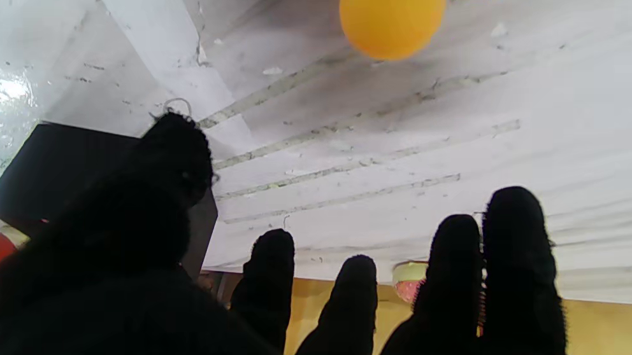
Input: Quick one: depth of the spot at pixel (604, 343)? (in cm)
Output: Approx. 50.0 centimetres.
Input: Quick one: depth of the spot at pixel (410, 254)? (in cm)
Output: Approx. 41.2 centimetres.
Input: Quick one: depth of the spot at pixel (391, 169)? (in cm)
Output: Approx. 26.5 centimetres.
